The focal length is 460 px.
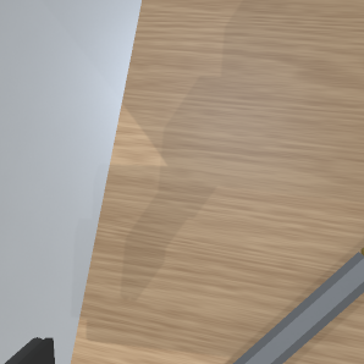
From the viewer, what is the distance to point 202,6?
0.182m

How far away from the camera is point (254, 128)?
0.165 m

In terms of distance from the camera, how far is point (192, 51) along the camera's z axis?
0.589 ft

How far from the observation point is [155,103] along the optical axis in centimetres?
18.0

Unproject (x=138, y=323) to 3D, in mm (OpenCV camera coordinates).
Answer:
(-16, 51, 164)

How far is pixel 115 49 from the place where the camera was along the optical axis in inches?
7.58

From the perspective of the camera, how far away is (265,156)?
0.528 feet

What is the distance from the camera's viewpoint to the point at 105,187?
18.0cm

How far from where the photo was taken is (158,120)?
7.03 inches

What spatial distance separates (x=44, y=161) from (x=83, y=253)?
4.2 centimetres

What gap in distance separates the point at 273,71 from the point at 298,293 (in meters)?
0.080

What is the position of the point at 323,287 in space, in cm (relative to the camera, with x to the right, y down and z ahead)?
(4.5, 3.3, 13.8)
